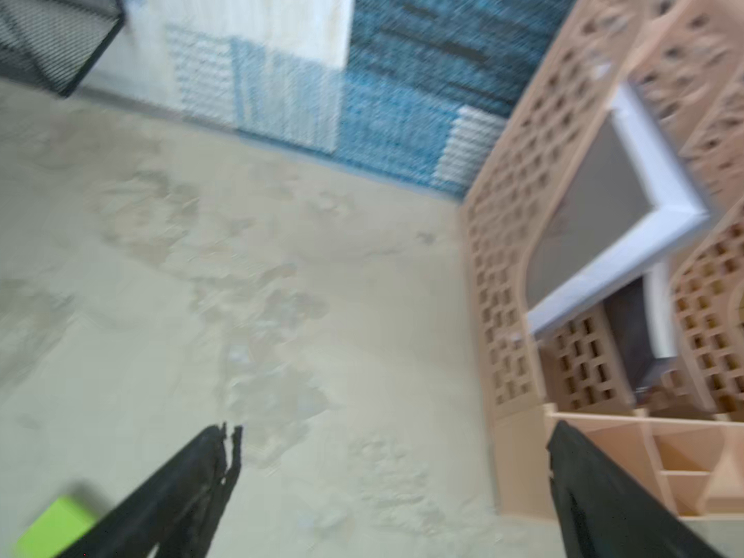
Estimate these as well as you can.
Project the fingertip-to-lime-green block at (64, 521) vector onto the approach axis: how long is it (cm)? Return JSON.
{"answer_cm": 6.7}

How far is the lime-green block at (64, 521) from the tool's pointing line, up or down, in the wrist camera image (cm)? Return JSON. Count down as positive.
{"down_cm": 16.0}

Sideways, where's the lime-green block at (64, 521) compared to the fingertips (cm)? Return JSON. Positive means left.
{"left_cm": 21.6}

